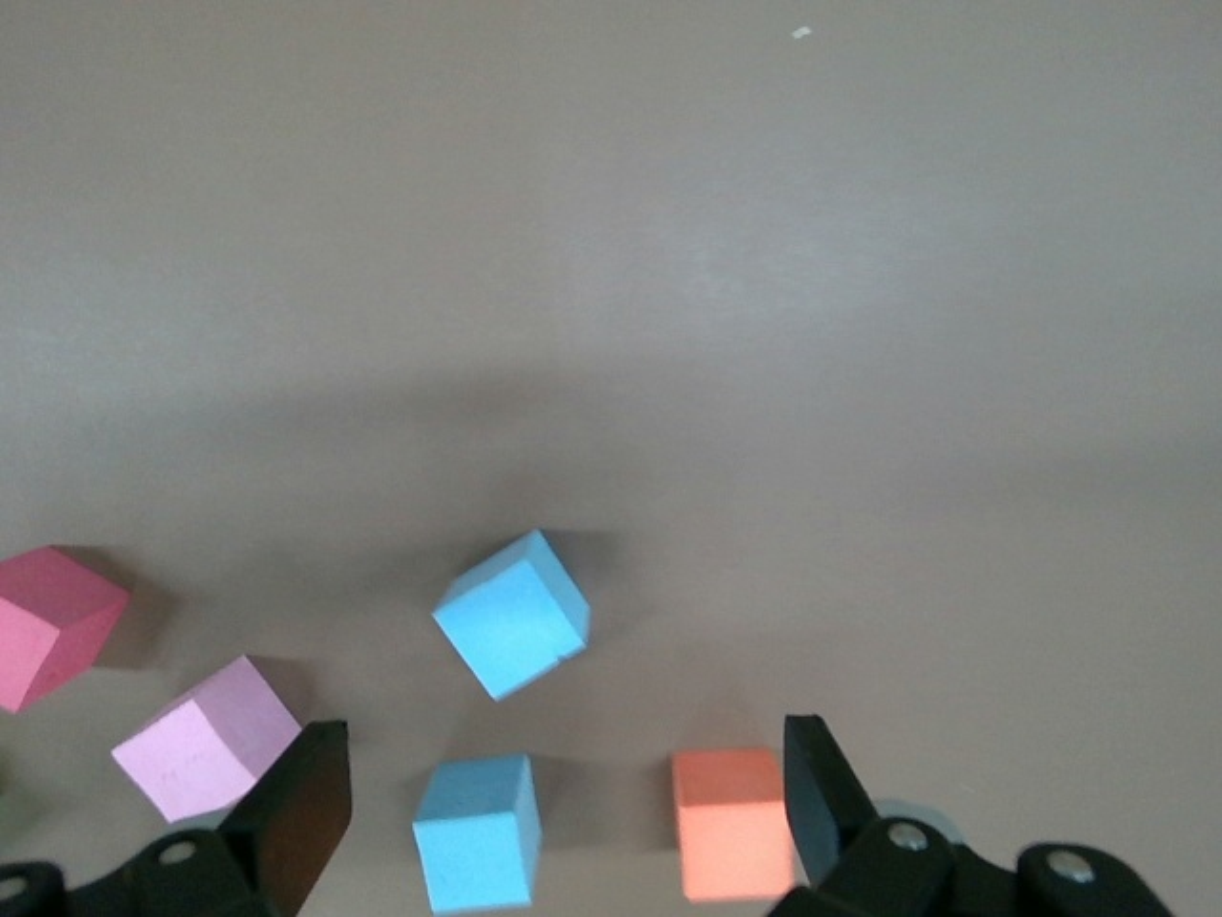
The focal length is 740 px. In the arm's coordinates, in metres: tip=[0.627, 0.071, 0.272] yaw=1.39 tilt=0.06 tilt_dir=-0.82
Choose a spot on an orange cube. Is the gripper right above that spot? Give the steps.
Orange cube: at (736, 845)
Going straight down, the gripper lands at: (609, 485)
Error right in the picture: about 0.072 m
Error up in the picture: about -0.198 m
Picture right, in the arm's axes = (cos(yaw), sin(yaw)) = (cos(1.39), sin(1.39)) = (0.180, 0.984)
Picture up, in the arm's axes = (-sin(yaw), cos(yaw)) = (-0.984, 0.180)
Move = error right * picture right + error up * picture up = 0.072 * (0.180, 0.984) + (-0.198) * (-0.984, 0.180) = (0.208, 0.035) m
New position = tip + move = (0.627, 0.071) + (0.208, 0.035) = (0.835, 0.106) m
Length of the move = sqrt(0.208^2 + 0.035^2) = 0.211 m
Lined up (within 0.02 m)? 0.211 >= 0.02, so no
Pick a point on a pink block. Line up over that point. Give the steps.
Pink block: at (205, 749)
Going straight down, the gripper lands at: (609, 485)
Error right in the picture: about -0.226 m
Error up in the picture: about -0.138 m
Picture right, in the arm's axes = (cos(yaw), sin(yaw)) = (cos(1.39), sin(1.39)) = (0.180, 0.984)
Picture up, in the arm's axes = (-sin(yaw), cos(yaw)) = (-0.984, 0.180)
Move = error right * picture right + error up * picture up = -0.226 * (0.180, 0.984) + (-0.138) * (-0.984, 0.180) = (0.095, -0.247) m
New position = tip + move = (0.627, 0.071) + (0.095, -0.247) = (0.722, -0.176) m
Length of the move = sqrt(0.095^2 + (-0.247)^2) = 0.265 m
Already lined up (within 0.02 m)? 0.265 >= 0.02, so no
